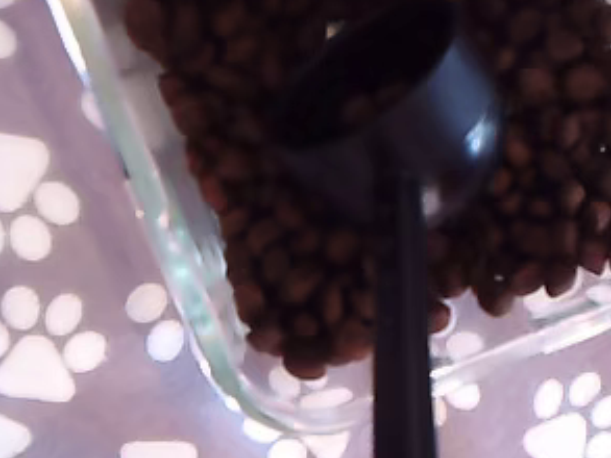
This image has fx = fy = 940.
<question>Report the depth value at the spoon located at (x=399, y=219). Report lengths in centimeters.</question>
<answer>16.9 centimeters.</answer>
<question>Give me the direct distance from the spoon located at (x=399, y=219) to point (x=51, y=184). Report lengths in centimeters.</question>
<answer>roughly 11.0 centimeters</answer>
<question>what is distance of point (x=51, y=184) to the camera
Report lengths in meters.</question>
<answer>The depth is 0.244 meters.</answer>
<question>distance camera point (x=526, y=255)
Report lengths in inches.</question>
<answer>Depth: 8.6 inches.</answer>
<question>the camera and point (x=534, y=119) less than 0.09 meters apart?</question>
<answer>No.</answer>
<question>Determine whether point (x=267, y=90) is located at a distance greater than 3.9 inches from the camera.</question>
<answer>Yes.</answer>
